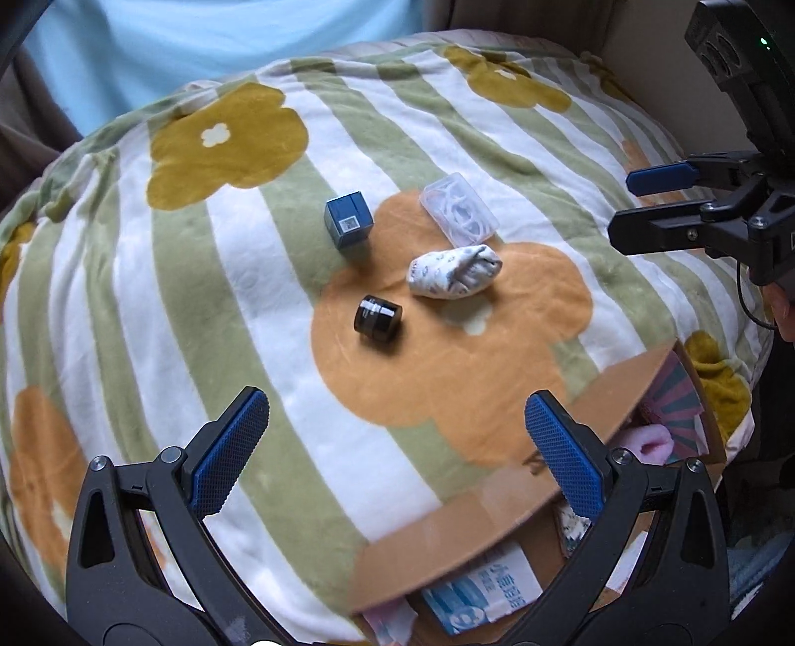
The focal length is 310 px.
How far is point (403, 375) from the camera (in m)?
0.254
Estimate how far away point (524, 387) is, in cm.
25.2
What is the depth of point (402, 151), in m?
0.359
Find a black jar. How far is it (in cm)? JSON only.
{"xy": [377, 318], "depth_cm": 25.4}
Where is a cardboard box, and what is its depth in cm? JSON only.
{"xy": [497, 502], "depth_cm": 16.2}
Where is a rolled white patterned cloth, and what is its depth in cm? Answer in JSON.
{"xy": [455, 274], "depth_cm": 25.1}
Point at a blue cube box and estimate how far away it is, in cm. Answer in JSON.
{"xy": [347, 223], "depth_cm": 26.6}
